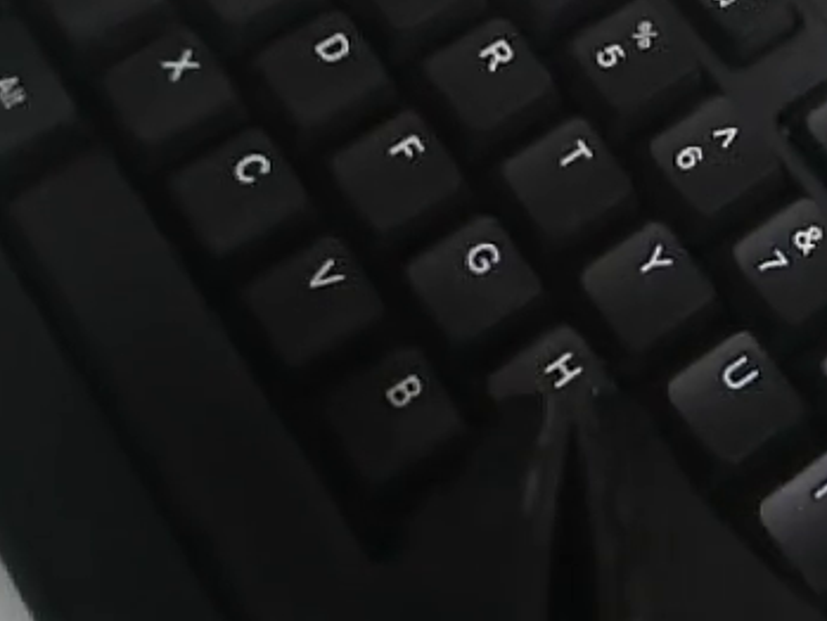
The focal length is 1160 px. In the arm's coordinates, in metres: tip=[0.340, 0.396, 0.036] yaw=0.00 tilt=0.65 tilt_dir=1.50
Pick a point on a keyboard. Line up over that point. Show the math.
Keyboard: at (313, 77)
Spot straight below the gripper: (548, 546)
Error right in the picture: about -0.034 m
Error up in the picture: about 0.064 m
Picture right, in the arm's axes = (cos(yaw), sin(yaw)) = (cos(0.00), sin(0.00)) = (1.000, 0.000)
Picture up, in the arm's axes = (-sin(yaw), cos(yaw)) = (0.000, 1.000)
Move = error right * picture right + error up * picture up = -0.034 * (1.000, 0.000) + 0.064 * (0.000, 1.000) = (-0.034, 0.064) m
New position = tip + move = (0.340, 0.396) + (-0.034, 0.064) = (0.306, 0.460) m
Length of the move = sqrt((-0.034)^2 + 0.064^2) = 0.072 m
Lined up before moving (within 0.02 m)? 0.072 >= 0.02, so no
